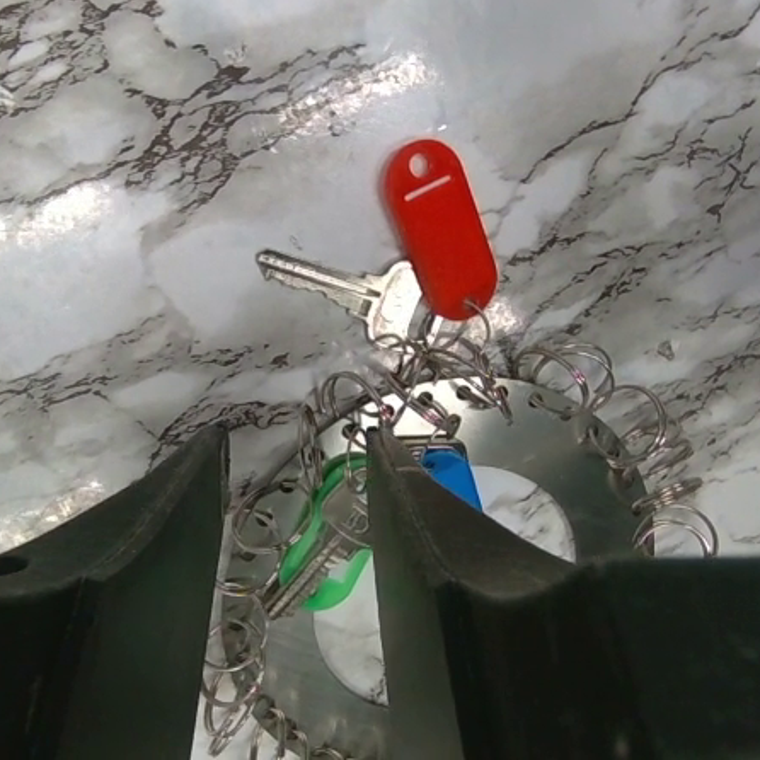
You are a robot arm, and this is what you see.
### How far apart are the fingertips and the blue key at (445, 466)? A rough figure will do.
about 56 millimetres

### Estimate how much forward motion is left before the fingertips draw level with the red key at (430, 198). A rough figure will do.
about 60 millimetres

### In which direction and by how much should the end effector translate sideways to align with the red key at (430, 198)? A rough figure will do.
right 34 millimetres

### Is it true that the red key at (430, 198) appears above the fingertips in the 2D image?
yes

